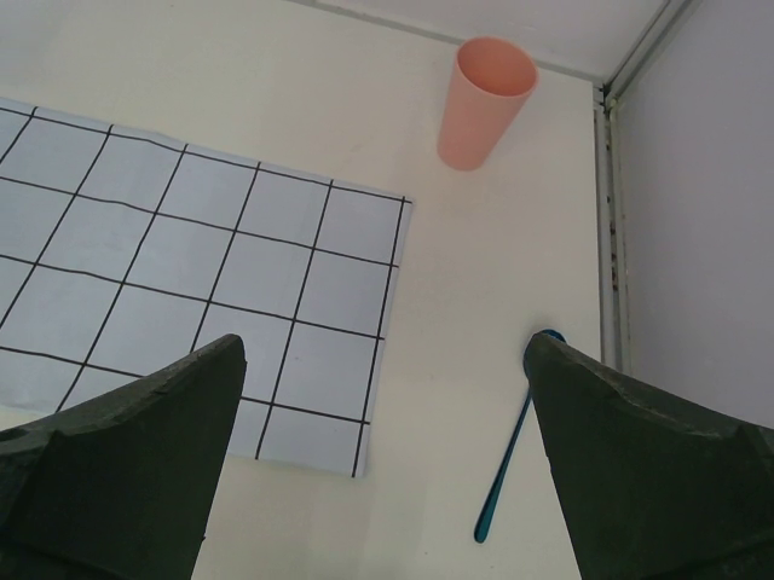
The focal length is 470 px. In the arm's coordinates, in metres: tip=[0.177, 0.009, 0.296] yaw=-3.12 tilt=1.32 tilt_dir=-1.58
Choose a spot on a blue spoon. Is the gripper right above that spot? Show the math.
Blue spoon: pixel (487, 512)
Going straight down, the gripper lands at: (345, 446)
Gap right in the image ≈ 0.126 m
Gap up in the image ≈ -0.055 m
Image right, in the arm's axes = (cos(yaw), sin(yaw)) = (cos(-3.12), sin(-3.12)) = (-1.000, -0.022)
Image up, in the arm's axes = (-sin(yaw), cos(yaw)) = (0.022, -1.000)
Move = gap right * image right + gap up * image up = 0.126 * (-1.000, -0.022) + (-0.055) * (0.022, -1.000) = (-0.127, 0.052) m
Target = tip + move = (0.177, 0.009) + (-0.127, 0.052) = (0.050, 0.061) m
Length of the move = sqrt((-0.127)^2 + 0.052^2) = 0.137 m
Lined up (within 0.02 m)? 0.137 >= 0.02, so no
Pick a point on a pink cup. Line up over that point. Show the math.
Pink cup: pixel (474, 90)
Going straight down, the gripper lands at: (345, 446)
Gap right in the image ≈ 0.108 m
Gap up in the image ≈ 0.318 m
Image right, in the arm's axes = (cos(yaw), sin(yaw)) = (cos(-3.12), sin(-3.12)) = (-1.000, -0.022)
Image up, in the arm's axes = (-sin(yaw), cos(yaw)) = (0.022, -1.000)
Move = gap right * image right + gap up * image up = 0.108 * (-1.000, -0.022) + 0.318 * (0.022, -1.000) = (-0.101, -0.320) m
Target = tip + move = (0.177, 0.009) + (-0.101, -0.320) = (0.076, -0.311) m
Length of the move = sqrt((-0.101)^2 + (-0.320)^2) = 0.336 m
Lined up already (within 0.02 m)? 0.336 >= 0.02, so no
